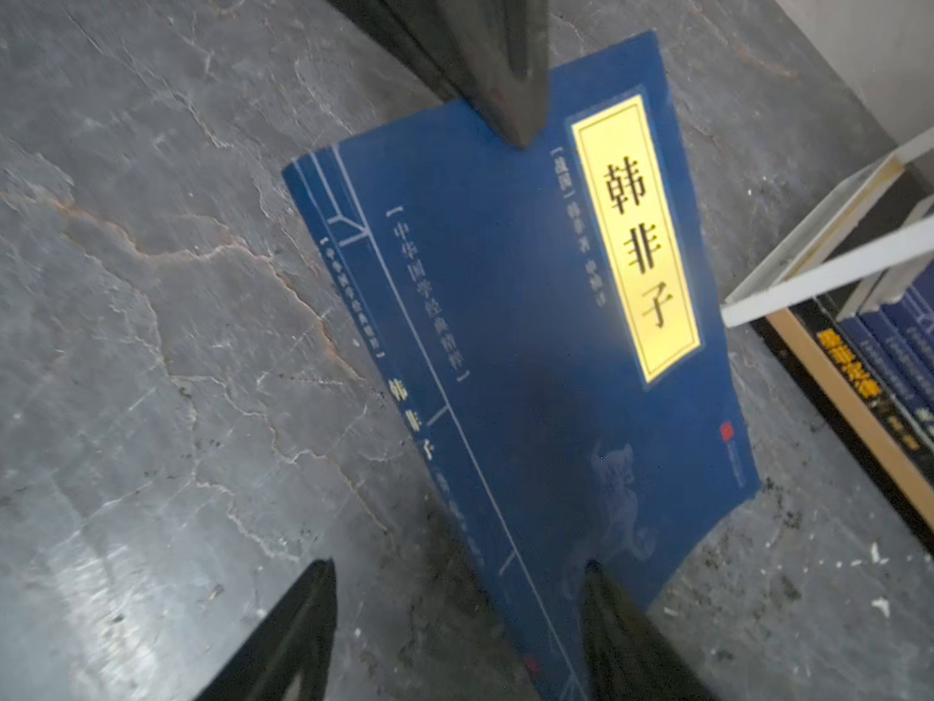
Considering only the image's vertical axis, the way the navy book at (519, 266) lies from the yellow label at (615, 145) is down.
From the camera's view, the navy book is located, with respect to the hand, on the right.
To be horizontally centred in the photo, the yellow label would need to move left.
